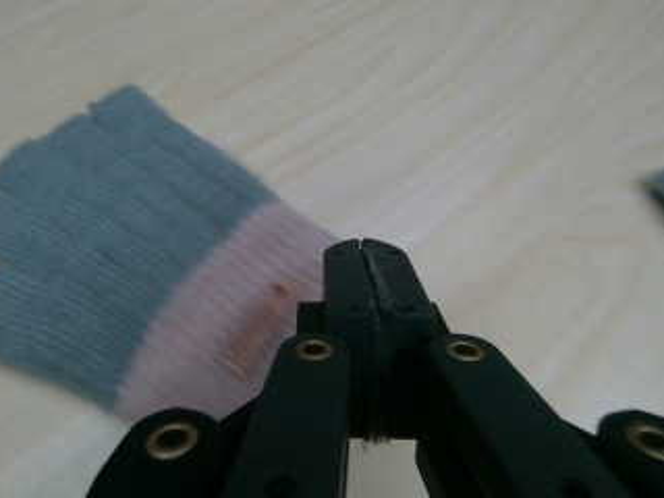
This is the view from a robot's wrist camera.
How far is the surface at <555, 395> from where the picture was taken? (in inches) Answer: 5.8
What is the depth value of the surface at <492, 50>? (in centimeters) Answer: 23.4
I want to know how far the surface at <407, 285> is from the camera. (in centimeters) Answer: 8.7
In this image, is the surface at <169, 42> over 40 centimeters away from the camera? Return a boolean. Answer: False
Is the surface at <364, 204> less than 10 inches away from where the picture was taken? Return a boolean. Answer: True
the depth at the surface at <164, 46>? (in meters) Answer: 0.226
